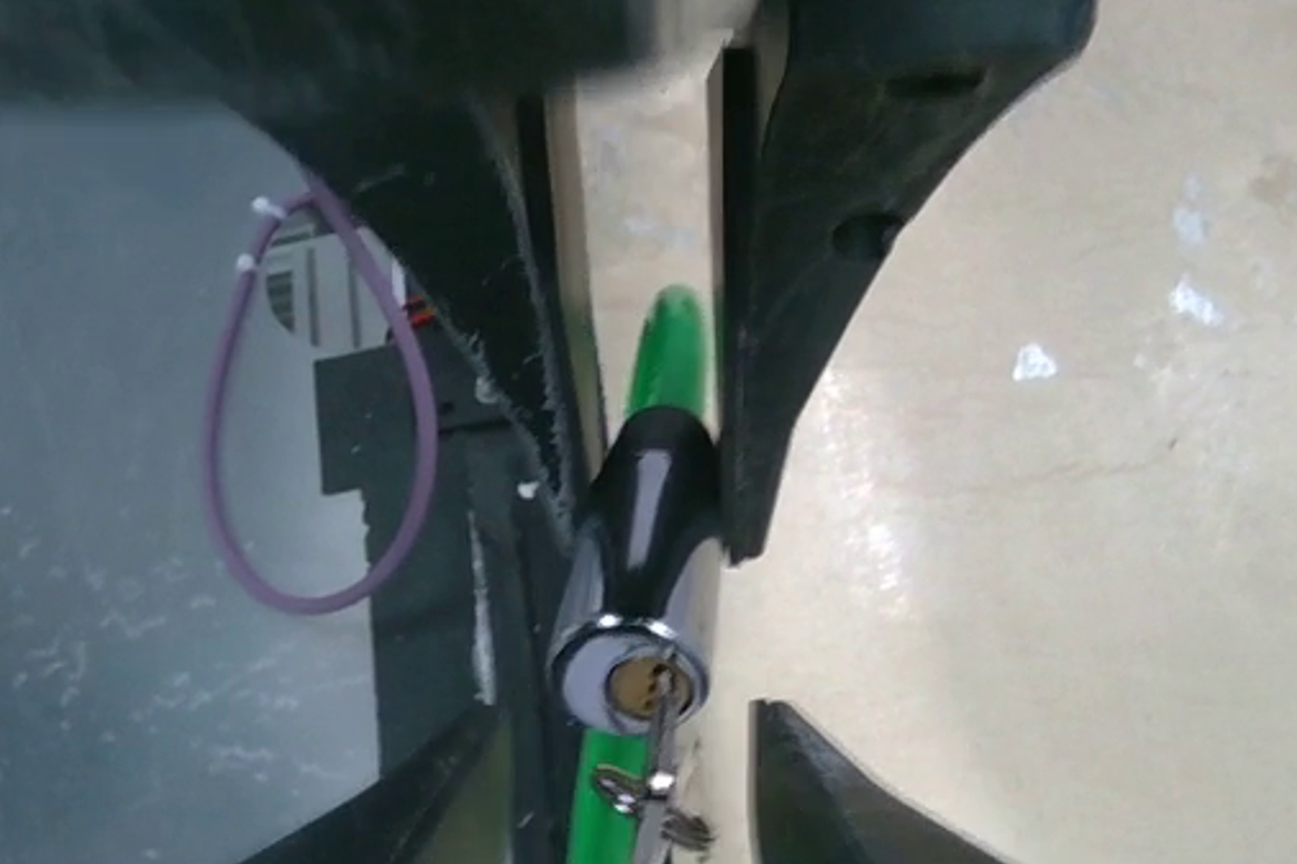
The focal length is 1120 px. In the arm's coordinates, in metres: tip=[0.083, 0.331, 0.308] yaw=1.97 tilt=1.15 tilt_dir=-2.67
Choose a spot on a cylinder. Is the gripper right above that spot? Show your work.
Cylinder: pixel (639, 585)
Going straight down, the gripper lands at: (624, 732)
Gap right in the picture ≈ 0.003 m
Gap up in the picture ≈ 0.018 m
Picture right, in the arm's axes = (cos(yaw), sin(yaw)) = (cos(1.97), sin(1.97)) = (-0.389, 0.921)
Picture up, in the arm's axes = (-sin(yaw), cos(yaw)) = (-0.921, -0.389)
Move = gap right * picture right + gap up * picture up = 0.003 * (-0.389, 0.921) + 0.018 * (-0.921, -0.389) = (-0.018, -0.004) m
New position = tip + move = (0.083, 0.331) + (-0.018, -0.004) = (0.065, 0.327) m
Length of the move = sqrt((-0.018)^2 + (-0.004)^2) = 0.018 m
Lined up (within 0.02 m)? 0.018 < 0.02, so yes
